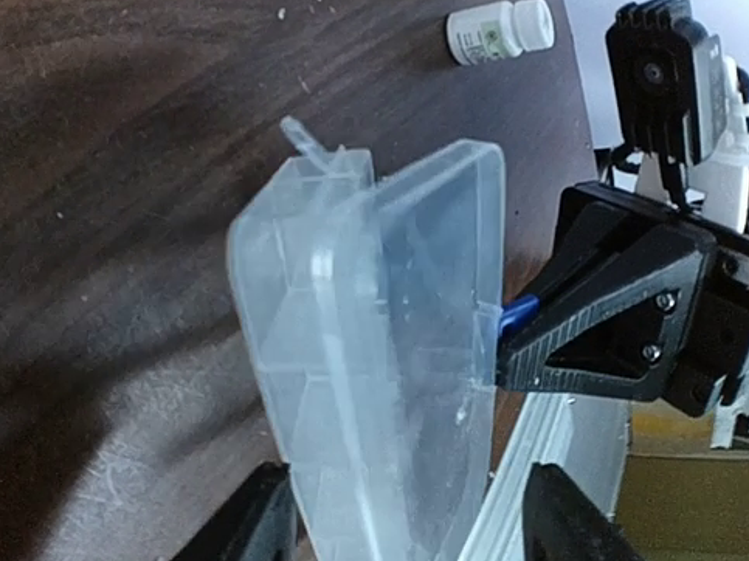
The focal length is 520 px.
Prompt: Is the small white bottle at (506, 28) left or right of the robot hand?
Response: right

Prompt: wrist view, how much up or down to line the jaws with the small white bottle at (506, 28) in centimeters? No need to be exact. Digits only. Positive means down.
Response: -7

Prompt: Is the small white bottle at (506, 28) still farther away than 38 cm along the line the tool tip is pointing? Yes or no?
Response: No.

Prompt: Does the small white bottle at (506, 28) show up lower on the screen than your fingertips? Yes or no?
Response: No.

